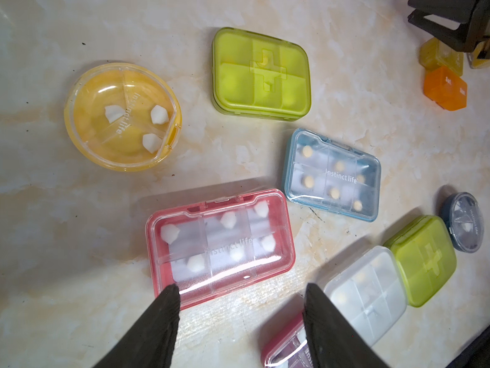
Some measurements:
Would the gripper have to move left or right to meet the rectangular yellow-green translucent plastic pillbox @ column 260, row 66? right
How far forward along the tool axis does the rectangular yellow-green translucent plastic pillbox @ column 260, row 66 sit relative to the gripper's fingertips? roughly 15.2 cm
